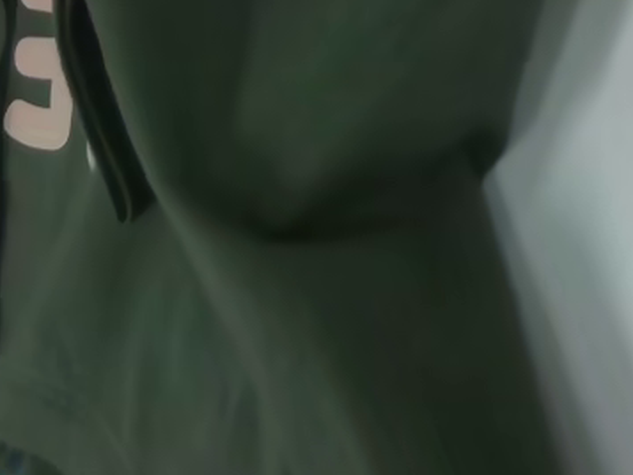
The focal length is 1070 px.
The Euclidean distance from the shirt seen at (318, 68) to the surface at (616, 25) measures 5.7 centimetres.
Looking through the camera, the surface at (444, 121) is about 20.8 centimetres away.
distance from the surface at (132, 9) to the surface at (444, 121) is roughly 6.8 centimetres
